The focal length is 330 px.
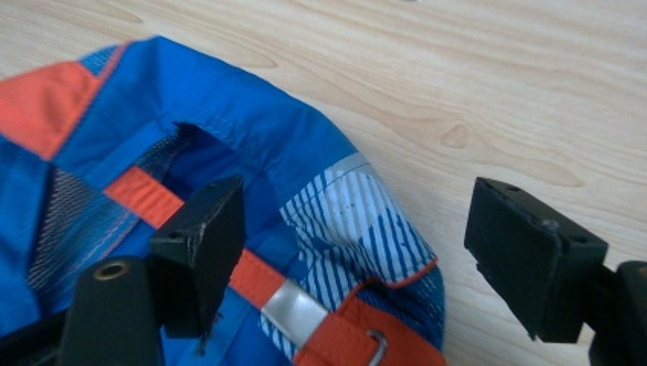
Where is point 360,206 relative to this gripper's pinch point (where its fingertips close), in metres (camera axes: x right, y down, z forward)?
(0.004, 0.002, 0.000)

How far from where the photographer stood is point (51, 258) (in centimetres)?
13.8

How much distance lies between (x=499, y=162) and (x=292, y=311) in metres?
0.118

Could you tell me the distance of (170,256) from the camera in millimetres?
64

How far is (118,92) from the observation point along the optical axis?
0.120 metres

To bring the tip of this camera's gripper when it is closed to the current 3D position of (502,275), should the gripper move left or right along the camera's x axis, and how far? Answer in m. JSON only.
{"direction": "right", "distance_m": 0.036}

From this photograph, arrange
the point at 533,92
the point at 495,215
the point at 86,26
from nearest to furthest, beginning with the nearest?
the point at 495,215, the point at 533,92, the point at 86,26

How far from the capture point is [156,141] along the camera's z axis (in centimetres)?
12.8

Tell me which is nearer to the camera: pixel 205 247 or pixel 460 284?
pixel 205 247

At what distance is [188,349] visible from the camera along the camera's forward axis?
0.129 m

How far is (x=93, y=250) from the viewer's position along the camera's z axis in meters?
0.145

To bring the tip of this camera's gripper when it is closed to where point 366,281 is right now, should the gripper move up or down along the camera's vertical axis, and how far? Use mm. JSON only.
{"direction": "down", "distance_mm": 30}

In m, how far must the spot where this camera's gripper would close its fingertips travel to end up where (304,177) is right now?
0.018

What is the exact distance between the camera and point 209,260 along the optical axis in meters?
0.073

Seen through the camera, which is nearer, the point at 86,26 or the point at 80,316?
the point at 80,316

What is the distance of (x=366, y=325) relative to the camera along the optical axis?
0.116 metres

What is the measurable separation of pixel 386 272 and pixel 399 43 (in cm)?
13.9

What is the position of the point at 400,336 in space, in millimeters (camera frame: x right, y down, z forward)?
(27, 54, 116)

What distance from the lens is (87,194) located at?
0.140 m

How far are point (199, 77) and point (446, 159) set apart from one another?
116mm

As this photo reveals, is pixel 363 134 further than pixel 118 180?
Yes

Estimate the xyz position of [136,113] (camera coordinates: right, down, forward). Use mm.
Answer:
(-70, -26, 124)

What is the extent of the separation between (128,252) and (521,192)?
0.152 meters

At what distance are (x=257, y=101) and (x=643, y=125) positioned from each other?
7.29 inches

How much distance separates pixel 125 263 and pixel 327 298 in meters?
0.075

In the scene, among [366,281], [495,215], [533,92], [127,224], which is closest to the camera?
[495,215]

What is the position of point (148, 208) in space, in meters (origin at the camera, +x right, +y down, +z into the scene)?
(-0.064, 0.009, 0.121)
